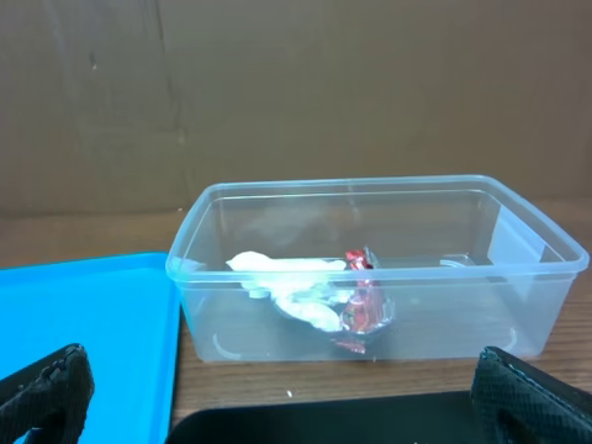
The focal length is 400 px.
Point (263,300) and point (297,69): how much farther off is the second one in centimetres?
23.4cm.

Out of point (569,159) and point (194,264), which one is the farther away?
Point (569,159).

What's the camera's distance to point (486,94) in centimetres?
55.5cm.

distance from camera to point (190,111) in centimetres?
56.3cm.

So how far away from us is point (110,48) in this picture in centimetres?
52.3cm.

